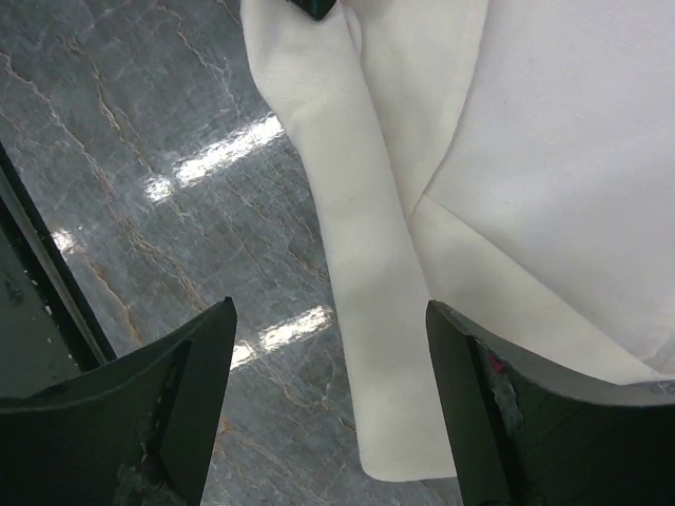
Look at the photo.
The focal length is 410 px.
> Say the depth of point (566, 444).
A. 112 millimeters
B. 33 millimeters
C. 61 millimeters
C.
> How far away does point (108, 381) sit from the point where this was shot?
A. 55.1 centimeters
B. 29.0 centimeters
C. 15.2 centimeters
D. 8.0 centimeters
D.
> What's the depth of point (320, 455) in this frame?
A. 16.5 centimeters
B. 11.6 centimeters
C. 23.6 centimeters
C.
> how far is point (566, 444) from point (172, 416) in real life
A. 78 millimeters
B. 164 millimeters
A.
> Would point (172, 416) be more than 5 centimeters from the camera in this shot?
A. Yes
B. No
A.
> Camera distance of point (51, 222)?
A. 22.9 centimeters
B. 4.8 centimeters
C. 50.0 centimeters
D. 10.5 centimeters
A.
